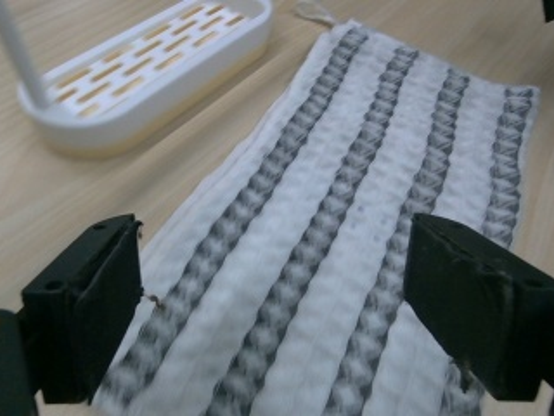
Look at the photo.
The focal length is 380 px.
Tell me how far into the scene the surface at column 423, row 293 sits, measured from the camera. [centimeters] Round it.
about 9 centimeters
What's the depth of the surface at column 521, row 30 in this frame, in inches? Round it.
about 12 inches
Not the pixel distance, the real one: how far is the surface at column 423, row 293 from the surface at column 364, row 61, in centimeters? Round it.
about 20 centimeters
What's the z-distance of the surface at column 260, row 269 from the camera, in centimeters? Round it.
about 16 centimeters
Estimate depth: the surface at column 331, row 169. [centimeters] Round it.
about 20 centimeters
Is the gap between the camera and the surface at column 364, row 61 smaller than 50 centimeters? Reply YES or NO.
YES
